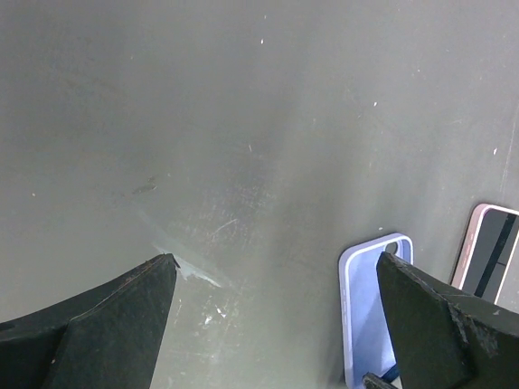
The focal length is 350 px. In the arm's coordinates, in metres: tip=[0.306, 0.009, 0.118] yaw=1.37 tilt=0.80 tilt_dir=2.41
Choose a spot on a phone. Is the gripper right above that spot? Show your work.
Phone: at (494, 231)
Where the gripper would land: (206, 218)
Offset right in the image ≈ 0.306 m
Offset up in the image ≈ -0.044 m
Image right, in the arm's axes = (cos(yaw), sin(yaw)) = (cos(1.37), sin(1.37)) = (0.199, 0.980)
Image up, in the arm's axes = (-sin(yaw), cos(yaw)) = (-0.980, 0.199)
Move = offset right × image right + offset up × image up = 0.306 × (0.199, 0.980) + (-0.044) × (-0.980, 0.199) = (0.104, 0.291) m
Target = tip + move = (0.306, 0.009) + (0.104, 0.291) = (0.410, 0.300) m
Distance to move = √(0.104² + 0.291²) = 0.309 m
Lined up (within 0.02 m)? 0.309 ≥ 0.02, so no
